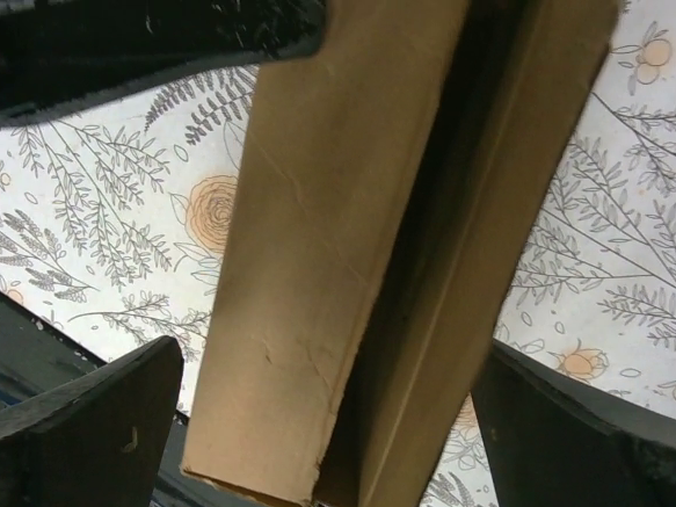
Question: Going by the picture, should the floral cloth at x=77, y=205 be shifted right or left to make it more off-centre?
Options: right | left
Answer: left

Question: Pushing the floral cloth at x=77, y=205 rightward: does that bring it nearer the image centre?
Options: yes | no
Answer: yes

